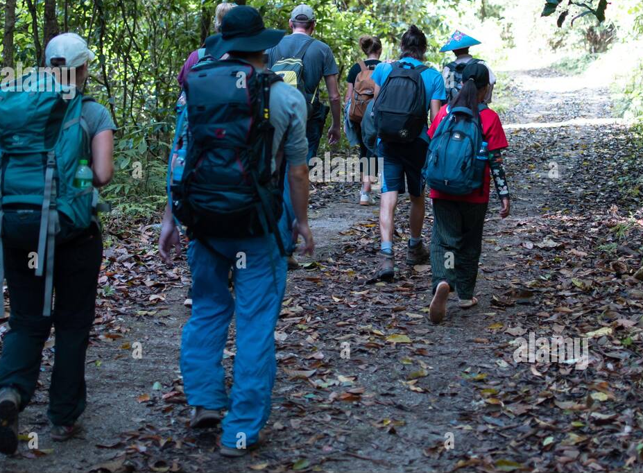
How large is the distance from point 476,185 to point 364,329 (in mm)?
1451

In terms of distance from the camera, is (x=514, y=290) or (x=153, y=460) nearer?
(x=153, y=460)

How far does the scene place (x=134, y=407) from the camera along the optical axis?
5.28 meters

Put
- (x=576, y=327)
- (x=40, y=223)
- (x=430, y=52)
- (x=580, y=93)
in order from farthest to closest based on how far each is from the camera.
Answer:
(x=580, y=93) > (x=430, y=52) > (x=576, y=327) > (x=40, y=223)

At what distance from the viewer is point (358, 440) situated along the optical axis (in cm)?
483

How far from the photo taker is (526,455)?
179 inches

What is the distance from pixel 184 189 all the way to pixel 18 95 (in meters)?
0.95

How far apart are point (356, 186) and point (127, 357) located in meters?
7.48

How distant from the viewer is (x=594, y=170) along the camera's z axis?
1370 cm

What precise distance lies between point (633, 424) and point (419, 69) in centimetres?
390

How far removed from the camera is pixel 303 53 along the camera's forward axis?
26.1 feet

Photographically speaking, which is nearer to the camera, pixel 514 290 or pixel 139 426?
pixel 139 426

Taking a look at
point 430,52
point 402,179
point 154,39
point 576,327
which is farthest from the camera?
point 430,52

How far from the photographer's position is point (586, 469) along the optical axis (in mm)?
4313

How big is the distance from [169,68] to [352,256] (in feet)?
18.2

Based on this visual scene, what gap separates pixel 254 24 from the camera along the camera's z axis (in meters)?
4.54

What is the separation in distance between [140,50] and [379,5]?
9.28 metres

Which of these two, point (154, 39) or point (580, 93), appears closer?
point (154, 39)

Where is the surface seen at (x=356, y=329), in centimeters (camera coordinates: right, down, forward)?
(28, 74, 679)

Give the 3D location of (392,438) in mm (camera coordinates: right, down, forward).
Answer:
(406, 1146, 4836)

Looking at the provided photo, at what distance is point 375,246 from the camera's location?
9.47m

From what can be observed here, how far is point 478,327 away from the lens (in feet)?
22.2

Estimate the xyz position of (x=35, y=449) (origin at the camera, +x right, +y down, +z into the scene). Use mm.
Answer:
(-1525, 1137, 4611)
